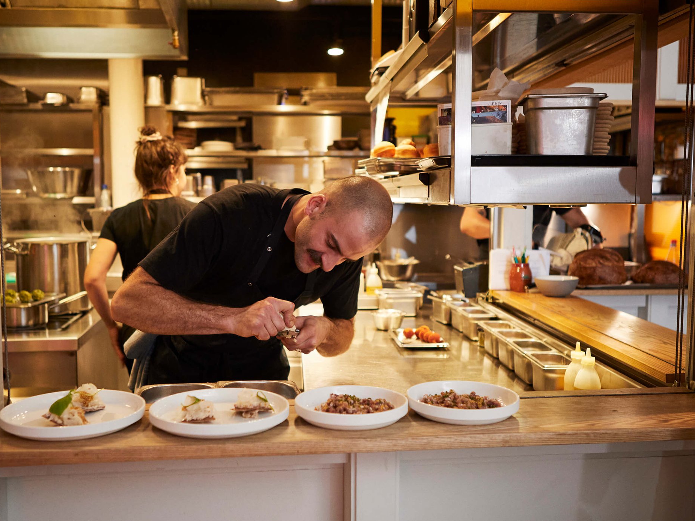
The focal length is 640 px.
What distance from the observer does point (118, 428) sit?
63.1 inches

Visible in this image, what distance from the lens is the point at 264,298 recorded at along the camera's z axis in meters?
2.25

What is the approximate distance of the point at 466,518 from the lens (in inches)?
74.2

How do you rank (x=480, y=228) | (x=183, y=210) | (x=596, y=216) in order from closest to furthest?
(x=183, y=210), (x=480, y=228), (x=596, y=216)

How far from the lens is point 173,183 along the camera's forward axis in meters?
3.30

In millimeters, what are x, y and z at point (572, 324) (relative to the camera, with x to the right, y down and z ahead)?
(1059, 300, 3057)

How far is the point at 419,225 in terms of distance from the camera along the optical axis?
6.12 metres

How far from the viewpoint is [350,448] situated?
5.19 feet

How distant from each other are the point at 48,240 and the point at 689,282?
10.6ft

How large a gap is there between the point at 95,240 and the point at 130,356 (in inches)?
109

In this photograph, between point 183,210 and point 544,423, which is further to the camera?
point 183,210

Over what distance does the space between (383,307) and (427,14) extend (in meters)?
1.95

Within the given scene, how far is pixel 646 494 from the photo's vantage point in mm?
1958

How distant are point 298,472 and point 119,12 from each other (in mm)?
2763

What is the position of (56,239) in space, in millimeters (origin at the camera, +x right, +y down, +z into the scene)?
(-1733, -124, 3733)

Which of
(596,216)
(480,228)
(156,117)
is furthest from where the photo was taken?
(596,216)

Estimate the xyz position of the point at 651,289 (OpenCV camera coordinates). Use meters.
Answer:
(2.07, 0.20, 4.45)

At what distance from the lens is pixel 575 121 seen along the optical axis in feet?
6.49

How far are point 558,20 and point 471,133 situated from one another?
2.37ft

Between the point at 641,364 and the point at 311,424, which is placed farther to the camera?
the point at 641,364

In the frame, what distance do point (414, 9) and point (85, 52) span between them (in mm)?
2667

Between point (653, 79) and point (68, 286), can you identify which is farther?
point (68, 286)

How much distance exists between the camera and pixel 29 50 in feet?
14.4
